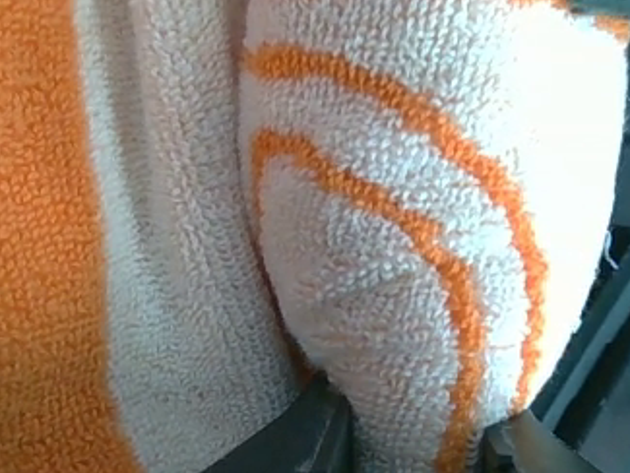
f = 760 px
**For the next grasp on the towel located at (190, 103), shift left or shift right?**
Relative to the end effector, the towel located at (190, 103) falls on the left.

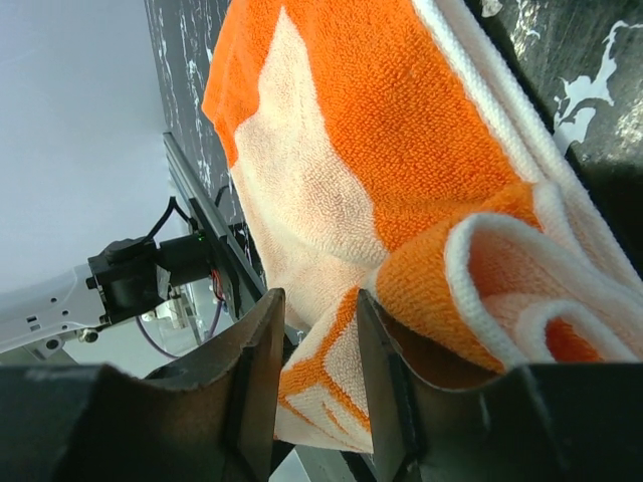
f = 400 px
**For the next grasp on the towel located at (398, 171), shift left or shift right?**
Relative to the end effector, the towel located at (398, 171) falls on the right.

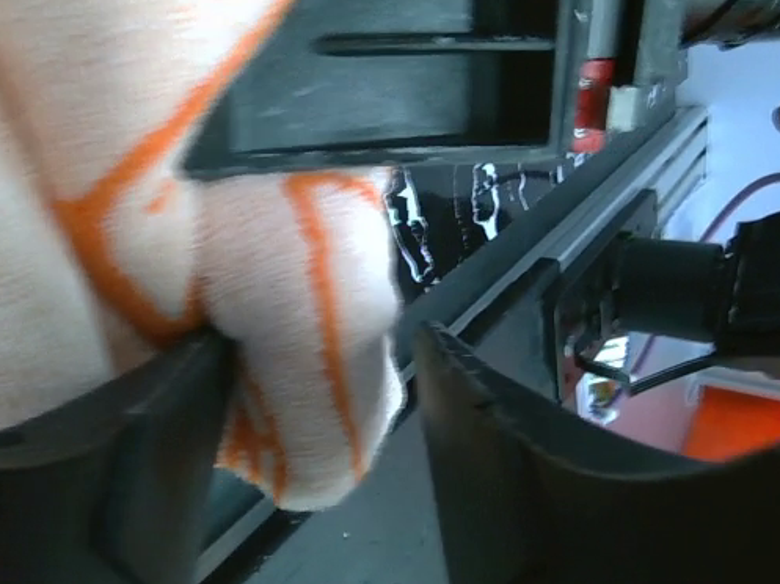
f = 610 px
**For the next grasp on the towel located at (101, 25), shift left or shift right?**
Relative to the end effector, the towel located at (101, 25) falls on the left.

